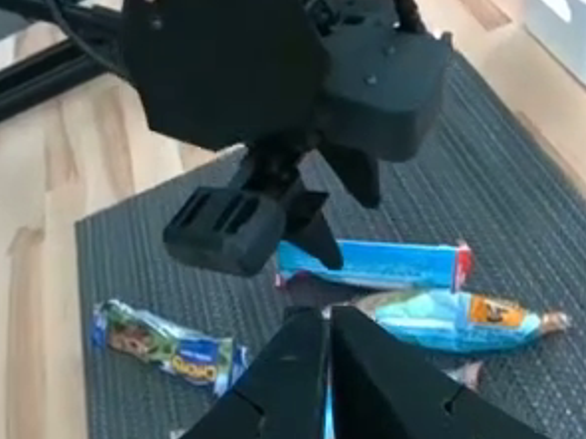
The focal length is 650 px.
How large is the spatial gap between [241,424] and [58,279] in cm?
49.3

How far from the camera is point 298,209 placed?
1.011ft

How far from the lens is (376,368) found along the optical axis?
0.081 metres

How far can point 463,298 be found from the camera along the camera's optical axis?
369mm

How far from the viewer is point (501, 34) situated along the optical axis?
21.22 inches

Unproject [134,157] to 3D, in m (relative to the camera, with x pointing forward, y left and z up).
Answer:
(0.591, 0.146, 0.056)

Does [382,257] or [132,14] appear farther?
[382,257]

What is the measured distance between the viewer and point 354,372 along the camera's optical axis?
3.31 inches

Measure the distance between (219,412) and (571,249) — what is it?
0.373 metres

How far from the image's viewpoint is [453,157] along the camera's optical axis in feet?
1.546

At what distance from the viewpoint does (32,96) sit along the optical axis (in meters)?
0.699

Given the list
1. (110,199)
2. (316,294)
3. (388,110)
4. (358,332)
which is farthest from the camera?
(110,199)

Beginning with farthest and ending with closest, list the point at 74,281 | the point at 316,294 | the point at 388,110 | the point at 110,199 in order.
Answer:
1. the point at 110,199
2. the point at 74,281
3. the point at 316,294
4. the point at 388,110

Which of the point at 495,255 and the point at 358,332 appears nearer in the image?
the point at 358,332

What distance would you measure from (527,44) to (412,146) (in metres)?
0.308

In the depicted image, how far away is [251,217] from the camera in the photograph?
0.285 m

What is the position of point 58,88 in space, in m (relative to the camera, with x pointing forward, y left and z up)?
(0.701, 0.257, 0.143)

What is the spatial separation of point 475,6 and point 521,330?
1.105 feet

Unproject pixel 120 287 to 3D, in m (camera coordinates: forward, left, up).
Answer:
(0.494, 0.133, -0.052)

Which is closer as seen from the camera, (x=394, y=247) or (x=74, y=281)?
(x=394, y=247)

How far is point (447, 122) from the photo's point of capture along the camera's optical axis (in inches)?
19.49

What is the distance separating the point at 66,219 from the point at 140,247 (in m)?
0.096

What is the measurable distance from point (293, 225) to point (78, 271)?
0.275 metres
